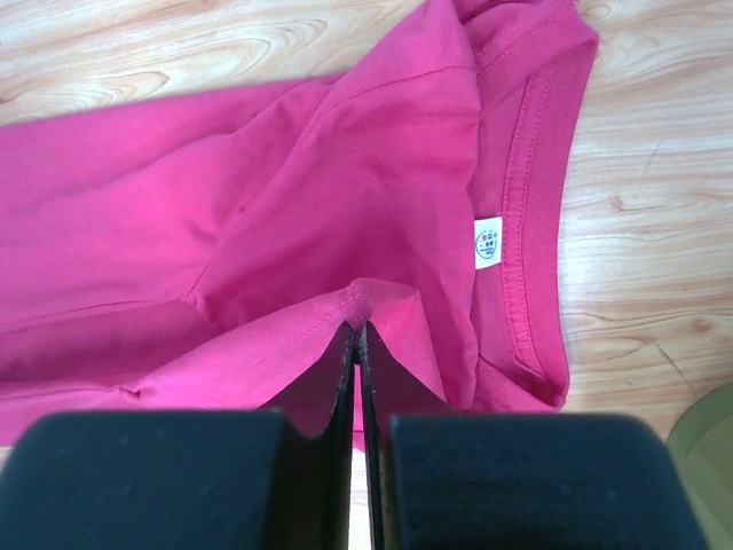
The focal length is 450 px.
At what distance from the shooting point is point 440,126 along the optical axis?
219mm

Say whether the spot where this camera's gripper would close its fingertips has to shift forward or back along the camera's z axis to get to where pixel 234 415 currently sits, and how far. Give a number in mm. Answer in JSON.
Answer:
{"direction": "back", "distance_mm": 116}

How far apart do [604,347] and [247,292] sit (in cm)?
20.9

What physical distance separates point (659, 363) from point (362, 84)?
221 mm

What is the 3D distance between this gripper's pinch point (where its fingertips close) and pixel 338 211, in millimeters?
112

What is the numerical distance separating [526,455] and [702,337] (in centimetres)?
27.3

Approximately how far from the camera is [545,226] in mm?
234

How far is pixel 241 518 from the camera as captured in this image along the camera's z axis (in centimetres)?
2.8

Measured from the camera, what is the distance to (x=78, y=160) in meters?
0.263

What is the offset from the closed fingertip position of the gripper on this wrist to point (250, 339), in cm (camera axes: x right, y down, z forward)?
(-4.7, 0.9, 4.4)

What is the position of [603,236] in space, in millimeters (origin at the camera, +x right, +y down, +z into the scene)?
(128, -19, 233)

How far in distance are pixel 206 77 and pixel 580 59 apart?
192 mm

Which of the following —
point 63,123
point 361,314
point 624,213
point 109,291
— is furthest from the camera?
point 109,291

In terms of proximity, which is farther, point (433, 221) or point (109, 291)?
point (109, 291)

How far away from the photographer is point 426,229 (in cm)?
23.4

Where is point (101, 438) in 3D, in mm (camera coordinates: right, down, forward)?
(-19, 12, 32)

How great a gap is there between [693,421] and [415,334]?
0.577 feet

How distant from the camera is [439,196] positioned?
23.1 cm

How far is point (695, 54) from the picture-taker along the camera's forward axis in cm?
20.4

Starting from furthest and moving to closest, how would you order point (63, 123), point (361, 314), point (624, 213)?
1. point (63, 123)
2. point (624, 213)
3. point (361, 314)

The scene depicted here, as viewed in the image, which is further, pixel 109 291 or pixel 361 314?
pixel 109 291

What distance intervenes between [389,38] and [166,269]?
0.599 ft

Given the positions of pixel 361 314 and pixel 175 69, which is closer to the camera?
pixel 361 314

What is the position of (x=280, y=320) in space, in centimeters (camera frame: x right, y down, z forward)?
(-3.4, 2.0, 18.8)

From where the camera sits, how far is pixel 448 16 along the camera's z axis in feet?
0.635

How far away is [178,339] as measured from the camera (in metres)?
0.281

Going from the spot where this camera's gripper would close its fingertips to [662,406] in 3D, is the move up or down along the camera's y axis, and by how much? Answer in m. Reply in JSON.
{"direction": "down", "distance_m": 0.057}
